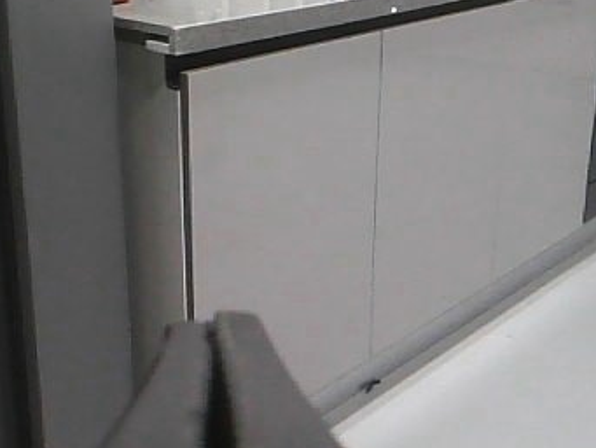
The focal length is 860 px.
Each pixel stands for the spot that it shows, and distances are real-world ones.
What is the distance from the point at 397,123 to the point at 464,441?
59.8cm

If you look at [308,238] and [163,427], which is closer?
[163,427]

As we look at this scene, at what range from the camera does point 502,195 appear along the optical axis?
206.3 centimetres

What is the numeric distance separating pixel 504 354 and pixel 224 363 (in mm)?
1910

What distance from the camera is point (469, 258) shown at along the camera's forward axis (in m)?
2.01

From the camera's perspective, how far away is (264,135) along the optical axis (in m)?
1.40

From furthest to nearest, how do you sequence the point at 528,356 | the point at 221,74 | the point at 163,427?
the point at 528,356
the point at 221,74
the point at 163,427

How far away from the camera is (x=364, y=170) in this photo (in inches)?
64.22

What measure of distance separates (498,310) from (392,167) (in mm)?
630

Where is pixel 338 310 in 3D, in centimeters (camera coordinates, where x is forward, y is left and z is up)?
(164.8, -7.3, -15.9)

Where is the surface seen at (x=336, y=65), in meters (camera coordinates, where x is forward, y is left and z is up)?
(1.498, -0.068, 0.276)

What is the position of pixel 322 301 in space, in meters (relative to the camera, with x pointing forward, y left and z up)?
(1.606, -0.043, -0.140)

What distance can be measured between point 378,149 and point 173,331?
1.56 meters

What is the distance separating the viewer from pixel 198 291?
134.4cm

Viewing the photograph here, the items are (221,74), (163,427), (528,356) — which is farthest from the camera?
(528,356)

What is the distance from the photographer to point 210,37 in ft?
3.95

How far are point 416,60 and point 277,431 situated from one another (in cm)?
164.7

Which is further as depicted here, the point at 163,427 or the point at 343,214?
the point at 343,214

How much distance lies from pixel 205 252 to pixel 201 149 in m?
0.16

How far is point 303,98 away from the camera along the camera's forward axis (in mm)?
1449

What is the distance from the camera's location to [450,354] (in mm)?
1931

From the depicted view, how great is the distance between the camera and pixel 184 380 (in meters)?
0.10
